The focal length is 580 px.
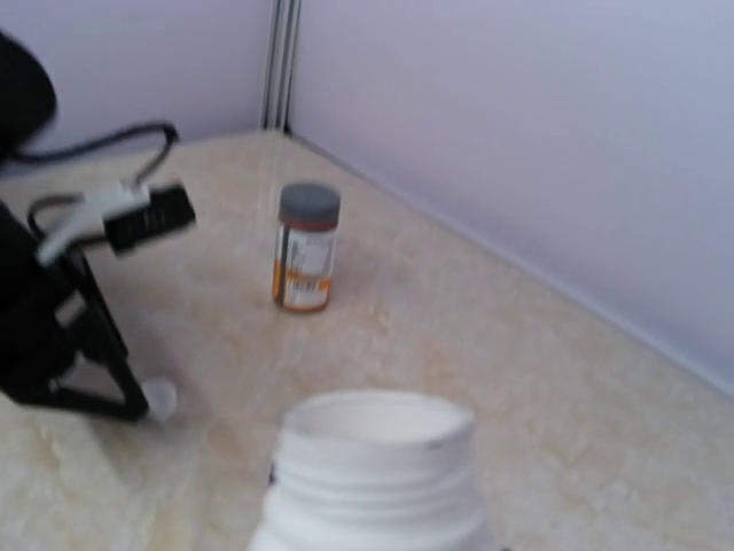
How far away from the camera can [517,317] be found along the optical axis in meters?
0.583

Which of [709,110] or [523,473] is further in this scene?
[709,110]

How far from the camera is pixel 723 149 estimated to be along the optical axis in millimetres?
497

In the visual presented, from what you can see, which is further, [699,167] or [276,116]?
[276,116]

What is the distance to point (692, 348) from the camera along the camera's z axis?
572 mm

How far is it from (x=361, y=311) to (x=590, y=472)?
247 mm

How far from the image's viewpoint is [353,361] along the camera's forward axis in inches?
19.23

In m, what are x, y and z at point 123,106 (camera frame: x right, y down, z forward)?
(-0.339, -0.242, 0.782)

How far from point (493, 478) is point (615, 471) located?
0.105m

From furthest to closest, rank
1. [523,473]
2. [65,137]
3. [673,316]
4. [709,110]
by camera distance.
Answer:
[65,137], [673,316], [709,110], [523,473]

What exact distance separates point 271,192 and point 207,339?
30.0cm

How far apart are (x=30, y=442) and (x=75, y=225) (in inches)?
6.33

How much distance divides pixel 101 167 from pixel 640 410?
689 mm

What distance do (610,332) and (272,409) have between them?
36.8 cm

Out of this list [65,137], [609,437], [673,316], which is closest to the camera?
[609,437]

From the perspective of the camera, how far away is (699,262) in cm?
54.4

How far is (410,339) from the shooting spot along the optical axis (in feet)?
1.726

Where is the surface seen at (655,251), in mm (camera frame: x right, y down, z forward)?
(309, -25, 576)

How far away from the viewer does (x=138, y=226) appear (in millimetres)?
326

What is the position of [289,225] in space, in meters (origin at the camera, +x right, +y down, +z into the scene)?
(-0.060, -0.042, 0.484)

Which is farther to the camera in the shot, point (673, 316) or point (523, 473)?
point (673, 316)

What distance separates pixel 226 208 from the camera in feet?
2.225

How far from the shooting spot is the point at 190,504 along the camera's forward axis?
0.345 m
